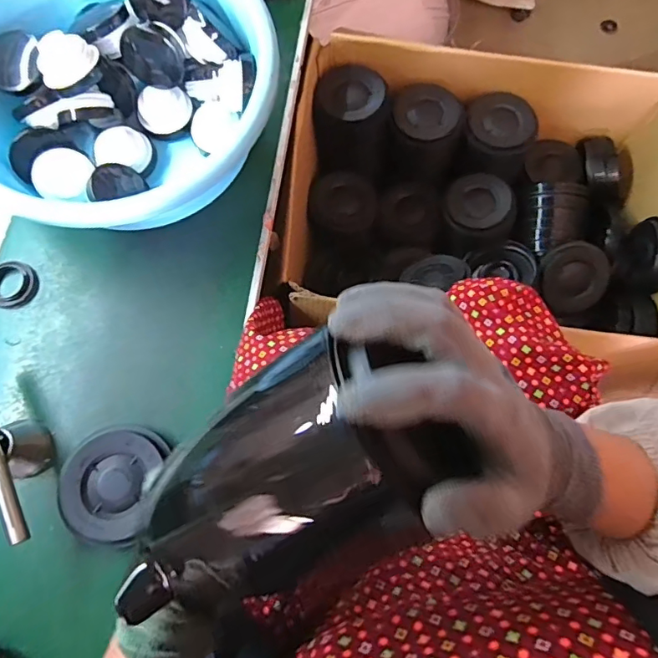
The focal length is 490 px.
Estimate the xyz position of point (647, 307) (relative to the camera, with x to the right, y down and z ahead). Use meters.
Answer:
(0.499, -0.036, 0.759)

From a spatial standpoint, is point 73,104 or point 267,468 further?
point 73,104

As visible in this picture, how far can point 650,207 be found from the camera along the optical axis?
826 millimetres

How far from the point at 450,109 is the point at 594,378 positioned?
513mm

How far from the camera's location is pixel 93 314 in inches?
23.34

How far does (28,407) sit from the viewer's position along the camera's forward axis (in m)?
0.566

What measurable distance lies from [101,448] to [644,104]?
3.033 ft

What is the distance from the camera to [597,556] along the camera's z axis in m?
0.316

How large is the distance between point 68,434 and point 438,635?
44.1 centimetres

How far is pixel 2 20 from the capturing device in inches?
22.09

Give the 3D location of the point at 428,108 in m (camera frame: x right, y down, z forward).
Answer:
(0.165, -0.366, 0.787)

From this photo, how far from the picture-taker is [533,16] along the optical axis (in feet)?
5.107

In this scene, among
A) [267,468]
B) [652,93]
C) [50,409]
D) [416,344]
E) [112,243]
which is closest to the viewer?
[416,344]

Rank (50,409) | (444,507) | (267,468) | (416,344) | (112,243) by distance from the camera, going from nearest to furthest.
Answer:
(444,507) → (416,344) → (267,468) → (50,409) → (112,243)

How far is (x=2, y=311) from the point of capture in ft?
1.926

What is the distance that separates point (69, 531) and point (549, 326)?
534 millimetres

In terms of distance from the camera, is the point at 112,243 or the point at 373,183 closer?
the point at 112,243

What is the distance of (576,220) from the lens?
0.794m

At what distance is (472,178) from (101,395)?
0.645m

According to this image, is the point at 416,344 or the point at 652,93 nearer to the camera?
the point at 416,344

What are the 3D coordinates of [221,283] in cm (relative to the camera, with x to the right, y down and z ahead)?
(-13.5, -6.0, 62.3)

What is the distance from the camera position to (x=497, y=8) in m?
1.533

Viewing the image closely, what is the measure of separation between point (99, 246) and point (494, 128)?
625 millimetres
